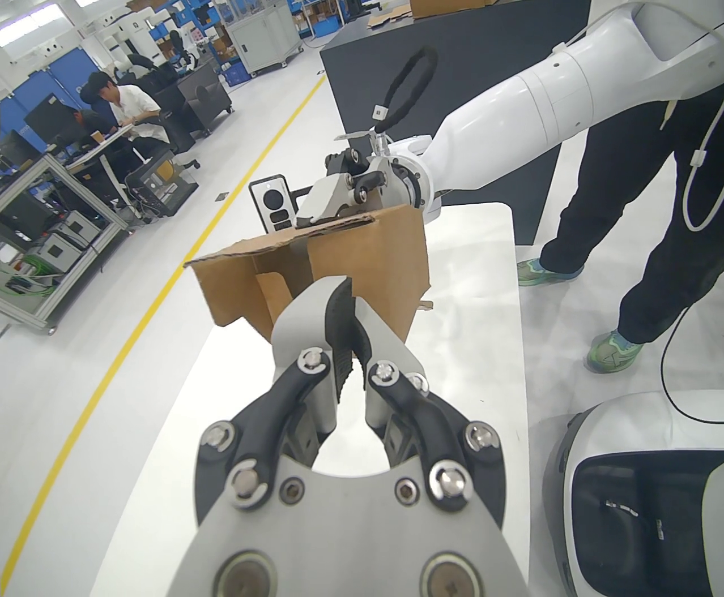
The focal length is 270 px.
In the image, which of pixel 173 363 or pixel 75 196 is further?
pixel 75 196

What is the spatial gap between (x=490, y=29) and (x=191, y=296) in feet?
6.301

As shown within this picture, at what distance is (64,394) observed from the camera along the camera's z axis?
61.27 inches

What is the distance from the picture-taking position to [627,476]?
0.577 m

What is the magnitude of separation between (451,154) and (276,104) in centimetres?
413.3

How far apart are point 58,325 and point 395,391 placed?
3238 mm

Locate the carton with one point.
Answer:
(390, 261)

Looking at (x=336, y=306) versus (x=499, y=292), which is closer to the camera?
(x=336, y=306)

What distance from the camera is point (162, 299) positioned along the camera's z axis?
5.872ft

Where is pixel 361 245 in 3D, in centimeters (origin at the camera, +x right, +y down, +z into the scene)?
(0.0, -2.6, 13.4)

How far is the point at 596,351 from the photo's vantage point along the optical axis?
0.915m

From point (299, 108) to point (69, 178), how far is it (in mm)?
2374

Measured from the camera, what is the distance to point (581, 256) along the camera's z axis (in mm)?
988

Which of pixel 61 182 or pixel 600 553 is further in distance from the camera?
pixel 61 182

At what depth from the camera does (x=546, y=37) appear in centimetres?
64.8

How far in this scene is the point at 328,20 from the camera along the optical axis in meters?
4.497

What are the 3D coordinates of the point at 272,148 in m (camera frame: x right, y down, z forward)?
(-0.905, -1.515, 2.676)

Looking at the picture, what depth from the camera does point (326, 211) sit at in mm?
147
